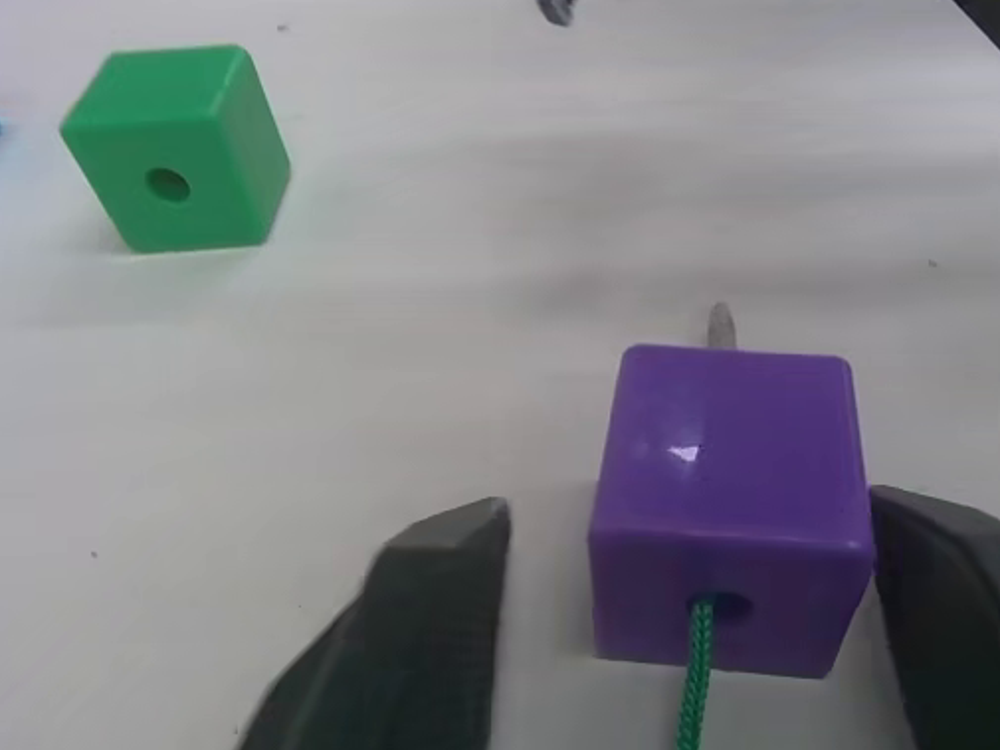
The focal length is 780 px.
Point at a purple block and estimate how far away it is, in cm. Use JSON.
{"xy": [733, 489], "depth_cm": 8.0}
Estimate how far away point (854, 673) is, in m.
0.10
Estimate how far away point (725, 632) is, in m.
0.09
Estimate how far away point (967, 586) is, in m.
0.07
